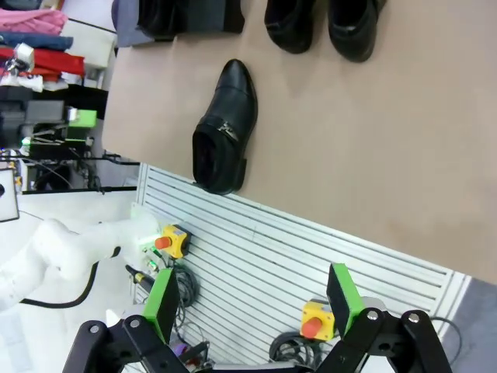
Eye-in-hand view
**Using the camera axes x right, y down, z forward, what are the x, y, z coordinates of the red button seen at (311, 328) in cm?**
(13.5, 29.0, 54.4)

**Report the vector from the camera to the black shoe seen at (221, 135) as three numbers in cm, with axes x right, y down, z forward.**
(-4.8, -10.1, 49.8)

